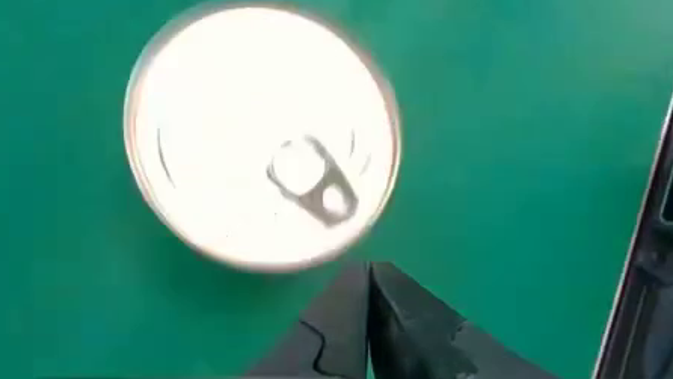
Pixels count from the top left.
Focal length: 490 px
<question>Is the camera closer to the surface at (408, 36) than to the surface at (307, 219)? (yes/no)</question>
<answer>No.</answer>
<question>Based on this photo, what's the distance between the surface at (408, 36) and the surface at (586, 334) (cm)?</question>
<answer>Approx. 15.6 cm.</answer>
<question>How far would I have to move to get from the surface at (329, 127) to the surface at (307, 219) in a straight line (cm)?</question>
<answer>Approx. 3.1 cm.</answer>
